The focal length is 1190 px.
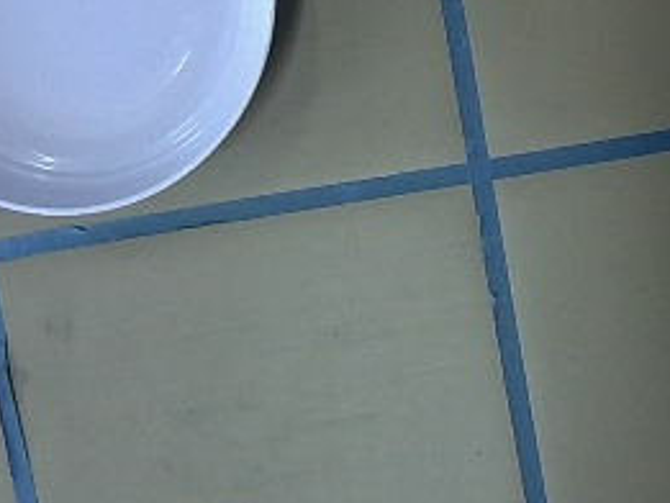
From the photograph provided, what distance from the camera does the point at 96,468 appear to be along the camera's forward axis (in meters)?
0.602

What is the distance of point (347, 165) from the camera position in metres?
0.546

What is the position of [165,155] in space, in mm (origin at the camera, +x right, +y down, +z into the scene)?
(-75, -44, 549)

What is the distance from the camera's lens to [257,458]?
584 mm

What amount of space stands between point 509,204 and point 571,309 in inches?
2.19

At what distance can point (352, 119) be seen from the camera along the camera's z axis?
541 millimetres

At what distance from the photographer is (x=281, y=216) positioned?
1.830 feet

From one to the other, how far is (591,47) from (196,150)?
0.181 m

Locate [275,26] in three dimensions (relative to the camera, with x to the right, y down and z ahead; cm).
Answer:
(-2.7, -10.2, 54.0)

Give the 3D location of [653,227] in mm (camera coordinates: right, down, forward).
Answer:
(142, -10, 522)

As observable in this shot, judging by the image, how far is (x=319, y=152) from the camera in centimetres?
54.8

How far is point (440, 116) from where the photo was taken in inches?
20.96

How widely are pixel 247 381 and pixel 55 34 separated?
0.182 meters

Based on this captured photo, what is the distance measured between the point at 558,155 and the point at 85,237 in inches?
8.79

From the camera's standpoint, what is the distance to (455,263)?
0.544 metres

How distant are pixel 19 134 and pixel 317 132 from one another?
5.40 inches

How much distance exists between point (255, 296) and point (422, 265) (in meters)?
0.079

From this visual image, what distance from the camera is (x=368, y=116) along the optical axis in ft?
1.770
